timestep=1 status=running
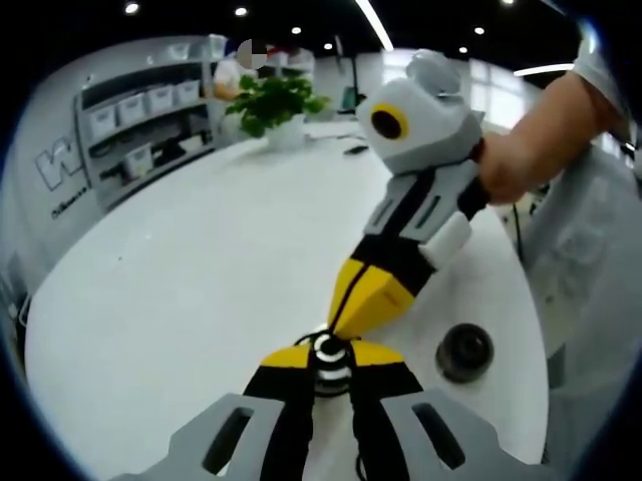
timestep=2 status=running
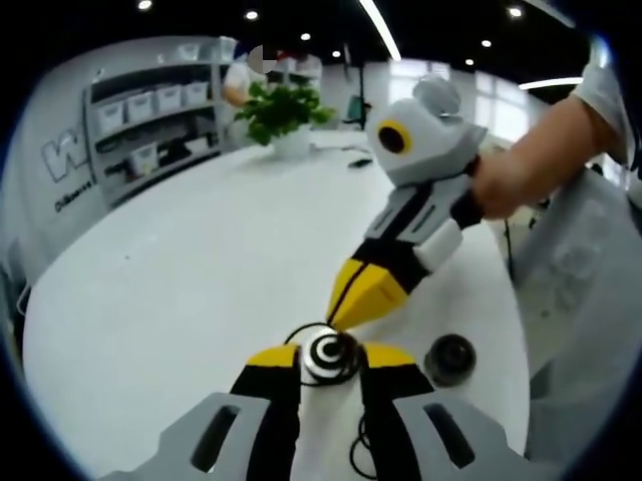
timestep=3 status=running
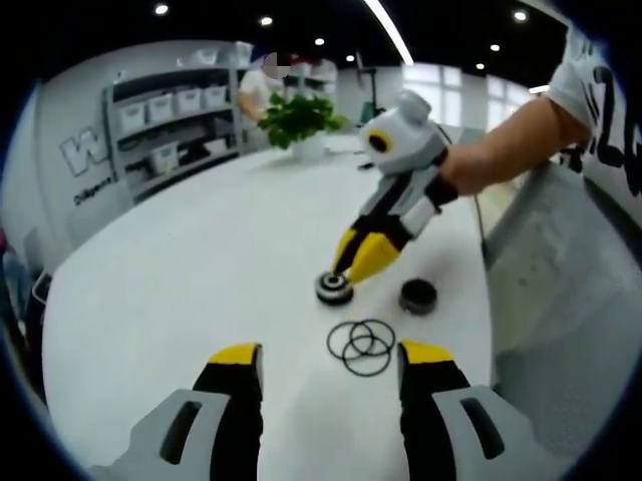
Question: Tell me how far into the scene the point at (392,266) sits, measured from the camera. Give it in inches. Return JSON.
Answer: {"value_in": 10.7}

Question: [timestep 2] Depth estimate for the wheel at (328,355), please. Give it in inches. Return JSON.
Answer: {"value_in": 5.3}

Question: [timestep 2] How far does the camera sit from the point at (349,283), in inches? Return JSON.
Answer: {"value_in": 5.4}

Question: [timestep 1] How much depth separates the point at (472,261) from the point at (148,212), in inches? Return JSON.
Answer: {"value_in": 8.1}

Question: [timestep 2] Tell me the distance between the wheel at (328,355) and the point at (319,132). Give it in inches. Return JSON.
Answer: {"value_in": 65.3}

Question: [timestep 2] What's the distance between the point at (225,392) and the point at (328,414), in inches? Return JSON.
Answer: {"value_in": 3.1}

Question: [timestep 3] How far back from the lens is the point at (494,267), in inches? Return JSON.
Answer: {"value_in": 10.5}

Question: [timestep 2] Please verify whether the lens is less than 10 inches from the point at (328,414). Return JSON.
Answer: {"value": true}

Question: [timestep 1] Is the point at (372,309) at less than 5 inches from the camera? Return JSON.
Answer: {"value": true}

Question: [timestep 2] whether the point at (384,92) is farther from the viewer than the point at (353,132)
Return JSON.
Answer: {"value": true}

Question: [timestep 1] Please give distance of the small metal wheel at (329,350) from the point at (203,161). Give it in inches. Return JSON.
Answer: {"value_in": 39.4}

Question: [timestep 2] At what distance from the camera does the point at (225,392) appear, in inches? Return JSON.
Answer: {"value_in": 4.8}

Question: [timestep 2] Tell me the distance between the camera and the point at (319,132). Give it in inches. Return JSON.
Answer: {"value_in": 58.7}

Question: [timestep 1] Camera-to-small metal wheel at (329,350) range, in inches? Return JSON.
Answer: {"value_in": 4.8}

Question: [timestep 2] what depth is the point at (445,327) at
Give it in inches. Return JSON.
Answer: {"value_in": 6.4}

